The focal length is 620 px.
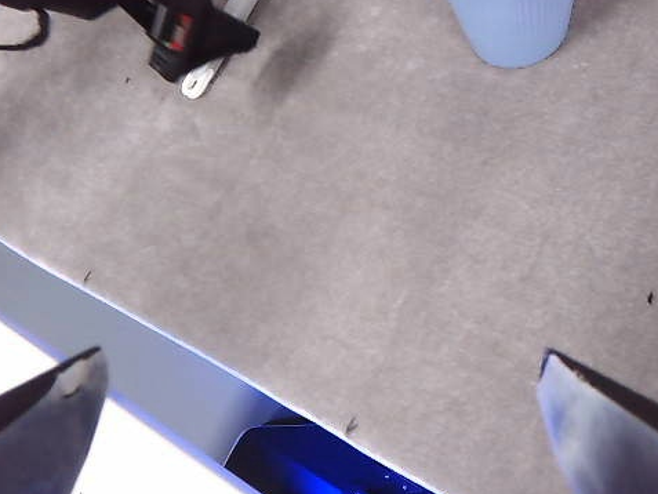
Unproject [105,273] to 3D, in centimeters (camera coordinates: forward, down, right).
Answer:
(42.9, 1.9, -15.4)

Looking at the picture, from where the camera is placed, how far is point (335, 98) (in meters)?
0.405

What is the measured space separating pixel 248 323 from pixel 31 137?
267mm

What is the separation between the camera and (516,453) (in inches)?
11.77

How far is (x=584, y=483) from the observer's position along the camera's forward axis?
3.81 inches

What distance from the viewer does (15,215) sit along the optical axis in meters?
0.480

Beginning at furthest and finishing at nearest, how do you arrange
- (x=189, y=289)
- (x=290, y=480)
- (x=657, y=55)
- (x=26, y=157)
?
(x=290, y=480)
(x=26, y=157)
(x=189, y=289)
(x=657, y=55)

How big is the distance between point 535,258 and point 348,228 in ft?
0.355

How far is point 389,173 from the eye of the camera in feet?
1.221

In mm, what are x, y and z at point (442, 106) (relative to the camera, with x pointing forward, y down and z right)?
(374, -84, 68)

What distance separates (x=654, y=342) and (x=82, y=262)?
0.359m

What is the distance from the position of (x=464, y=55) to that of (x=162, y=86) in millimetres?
225

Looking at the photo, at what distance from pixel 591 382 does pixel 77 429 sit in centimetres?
8.0

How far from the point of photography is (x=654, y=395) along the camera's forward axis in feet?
0.937

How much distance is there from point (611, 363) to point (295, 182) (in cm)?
20.7

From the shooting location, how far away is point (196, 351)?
1.256ft

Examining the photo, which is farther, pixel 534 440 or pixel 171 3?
pixel 171 3

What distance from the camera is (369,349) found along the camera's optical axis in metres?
0.342

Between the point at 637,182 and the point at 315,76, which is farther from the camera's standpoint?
the point at 315,76

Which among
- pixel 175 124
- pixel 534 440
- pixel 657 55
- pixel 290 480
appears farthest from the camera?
pixel 290 480

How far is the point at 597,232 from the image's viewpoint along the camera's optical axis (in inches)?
12.49

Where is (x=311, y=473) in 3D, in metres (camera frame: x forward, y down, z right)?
(0.990, 0.360, -0.028)

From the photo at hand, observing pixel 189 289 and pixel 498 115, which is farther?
pixel 189 289
